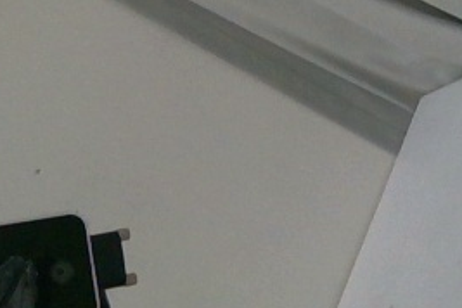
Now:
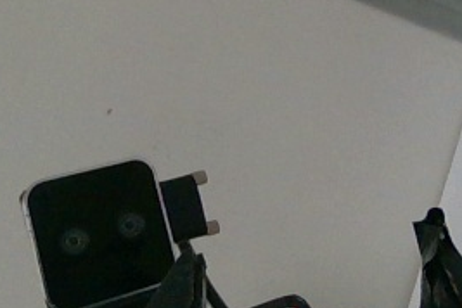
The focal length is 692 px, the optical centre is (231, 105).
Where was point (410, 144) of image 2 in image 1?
[321, 235]
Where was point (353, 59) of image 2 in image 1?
[278, 149]
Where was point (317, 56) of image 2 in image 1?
[245, 142]
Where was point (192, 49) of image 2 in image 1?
[128, 121]
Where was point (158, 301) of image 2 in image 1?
on the gripper
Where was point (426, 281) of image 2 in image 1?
on the gripper
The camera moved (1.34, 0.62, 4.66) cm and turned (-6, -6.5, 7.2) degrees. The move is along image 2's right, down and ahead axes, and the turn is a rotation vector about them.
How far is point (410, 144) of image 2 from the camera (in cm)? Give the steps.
In image 1: (321, 235)
Lens distortion: small
Without the rotation = (321, 235) rotated by (6, 6.5, -7.2) degrees = (412, 146)
Parallax in x = 412 - 410 = 2 px, too small to triangulate
Depth by eye ~ 86.0 cm
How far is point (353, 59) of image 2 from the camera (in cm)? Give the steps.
In image 1: (278, 149)
Lens distortion: small
Without the rotation = (278, 149) rotated by (6, 6.5, -7.2) degrees = (358, 65)
Parallax in y = 65 - 59 = 6 px, too small to triangulate
Depth by eye ~ 85.7 cm
